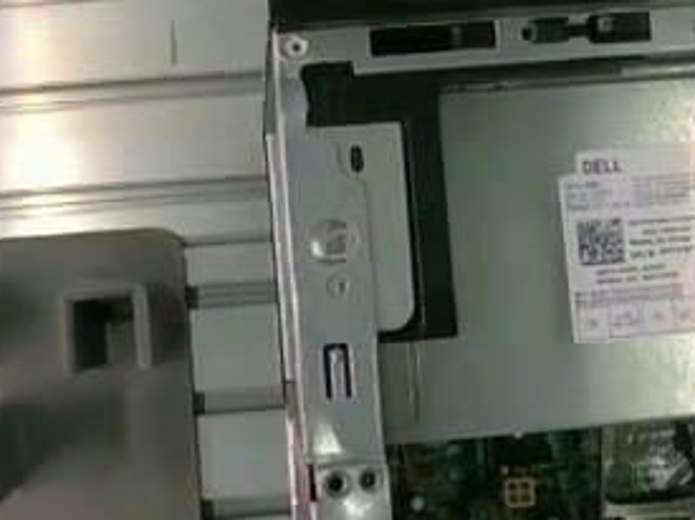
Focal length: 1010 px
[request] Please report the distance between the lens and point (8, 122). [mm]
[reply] 371
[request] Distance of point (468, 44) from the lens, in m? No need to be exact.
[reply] 0.21
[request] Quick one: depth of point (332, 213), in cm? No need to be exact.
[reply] 21
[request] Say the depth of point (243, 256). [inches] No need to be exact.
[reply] 15
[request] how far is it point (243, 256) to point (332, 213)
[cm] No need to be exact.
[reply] 17
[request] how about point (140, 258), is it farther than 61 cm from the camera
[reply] no
